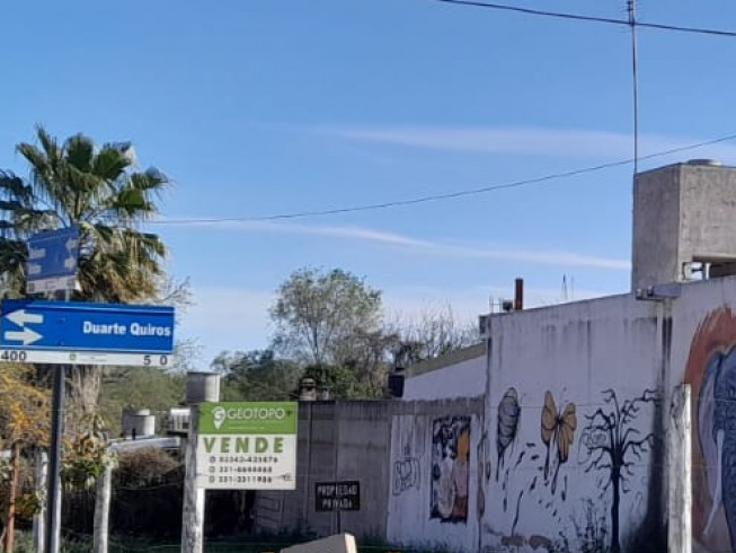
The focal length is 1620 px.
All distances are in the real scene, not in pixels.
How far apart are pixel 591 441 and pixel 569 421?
29.8 inches

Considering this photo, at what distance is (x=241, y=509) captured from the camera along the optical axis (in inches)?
1196

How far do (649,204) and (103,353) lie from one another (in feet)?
38.3

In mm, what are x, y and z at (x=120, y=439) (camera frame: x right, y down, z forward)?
(-3186, 2145, 22410)

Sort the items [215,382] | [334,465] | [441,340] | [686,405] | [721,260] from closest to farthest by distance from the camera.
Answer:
1. [686,405]
2. [215,382]
3. [721,260]
4. [334,465]
5. [441,340]

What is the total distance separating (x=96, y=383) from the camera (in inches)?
1121

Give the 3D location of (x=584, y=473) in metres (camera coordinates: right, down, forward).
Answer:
(2.63, 2.41, 19.69)

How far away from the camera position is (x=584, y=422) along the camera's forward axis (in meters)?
19.9

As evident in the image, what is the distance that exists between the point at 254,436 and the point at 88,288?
18.1 m

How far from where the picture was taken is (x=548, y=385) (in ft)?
69.0

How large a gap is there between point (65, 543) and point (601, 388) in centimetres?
931

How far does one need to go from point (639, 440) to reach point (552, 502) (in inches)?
94.8

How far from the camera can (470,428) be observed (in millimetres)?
23688

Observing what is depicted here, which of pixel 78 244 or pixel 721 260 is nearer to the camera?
pixel 78 244

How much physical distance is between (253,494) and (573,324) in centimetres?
1139

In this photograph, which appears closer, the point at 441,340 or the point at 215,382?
the point at 215,382

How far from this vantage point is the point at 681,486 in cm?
927

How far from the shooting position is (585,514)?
1951 centimetres

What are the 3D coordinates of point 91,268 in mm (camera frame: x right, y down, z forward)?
(-4639, -155, 29258)

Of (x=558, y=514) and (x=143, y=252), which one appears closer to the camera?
(x=558, y=514)

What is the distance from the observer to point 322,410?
29.2 metres

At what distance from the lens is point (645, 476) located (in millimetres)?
18170

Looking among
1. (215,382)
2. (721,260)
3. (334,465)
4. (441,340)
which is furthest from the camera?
(441,340)
